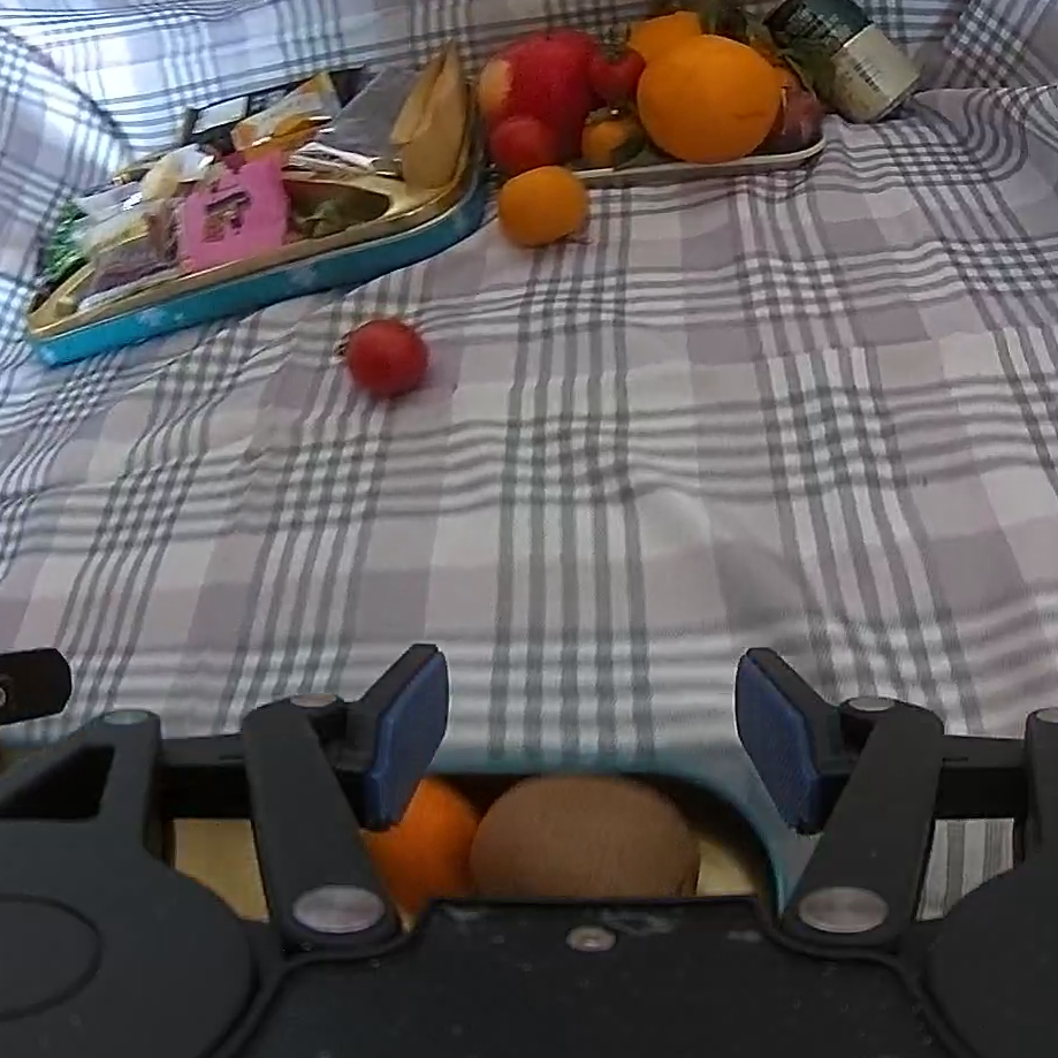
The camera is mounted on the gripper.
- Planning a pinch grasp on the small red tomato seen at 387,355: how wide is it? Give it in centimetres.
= 3.6
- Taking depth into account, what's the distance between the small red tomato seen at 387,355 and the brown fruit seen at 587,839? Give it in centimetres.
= 22.2
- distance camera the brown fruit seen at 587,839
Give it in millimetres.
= 196
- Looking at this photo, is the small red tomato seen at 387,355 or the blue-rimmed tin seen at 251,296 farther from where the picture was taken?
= blue-rimmed tin
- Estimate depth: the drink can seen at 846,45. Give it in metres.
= 0.461
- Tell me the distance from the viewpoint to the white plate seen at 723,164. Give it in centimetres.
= 42.7
